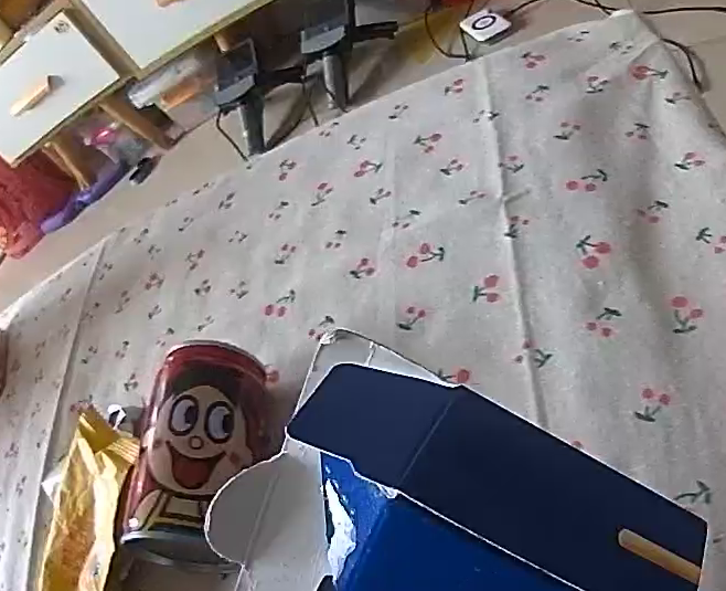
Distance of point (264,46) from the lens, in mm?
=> 1166 millimetres
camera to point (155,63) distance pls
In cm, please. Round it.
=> 120 centimetres
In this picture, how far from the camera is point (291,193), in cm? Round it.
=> 40 centimetres
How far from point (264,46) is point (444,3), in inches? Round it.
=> 13 inches
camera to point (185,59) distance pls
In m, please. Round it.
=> 1.22 metres
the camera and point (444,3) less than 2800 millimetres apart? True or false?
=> True
